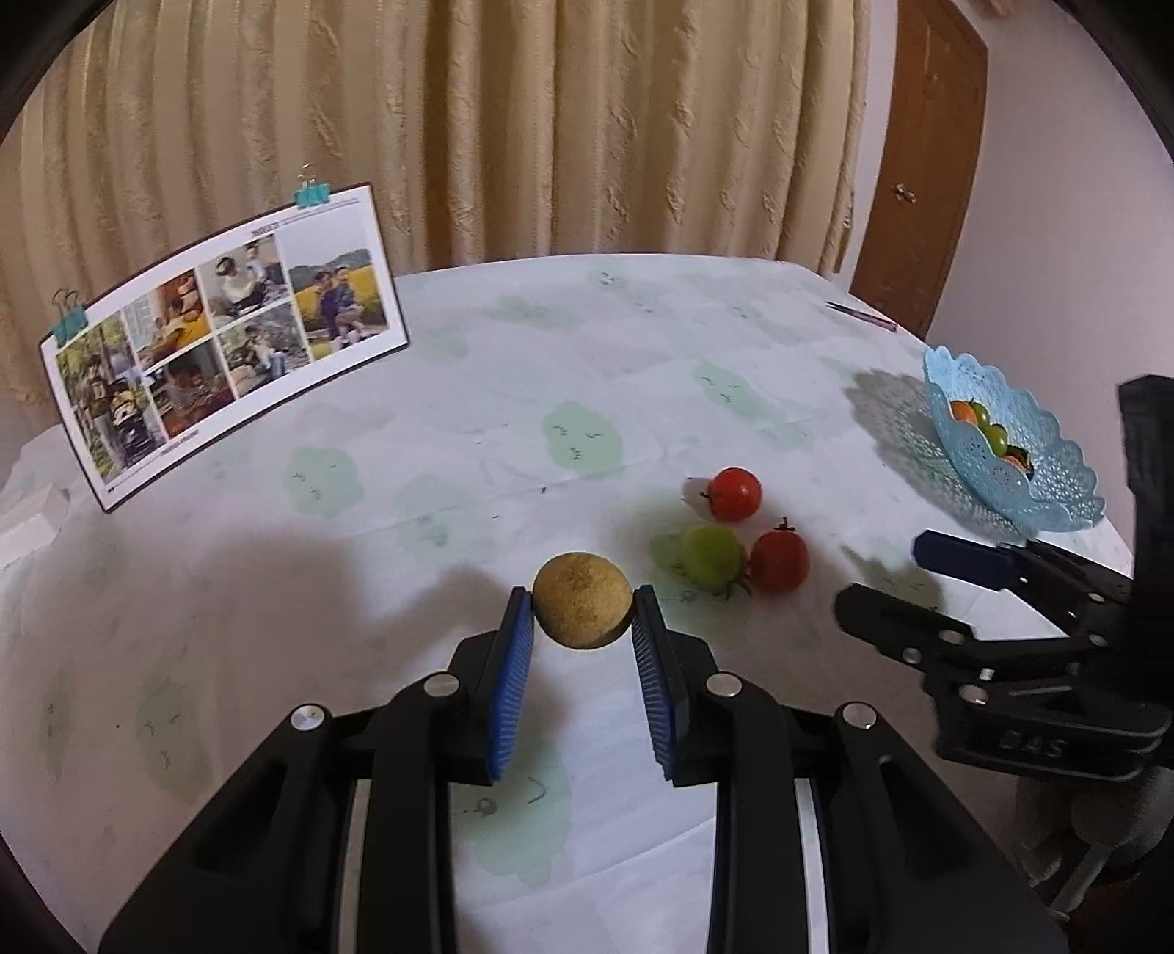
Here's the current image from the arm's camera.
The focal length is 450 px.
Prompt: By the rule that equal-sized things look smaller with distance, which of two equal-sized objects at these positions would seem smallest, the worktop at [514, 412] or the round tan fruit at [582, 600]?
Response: the worktop

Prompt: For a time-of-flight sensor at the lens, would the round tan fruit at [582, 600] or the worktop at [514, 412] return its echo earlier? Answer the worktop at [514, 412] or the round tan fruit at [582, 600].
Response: the round tan fruit

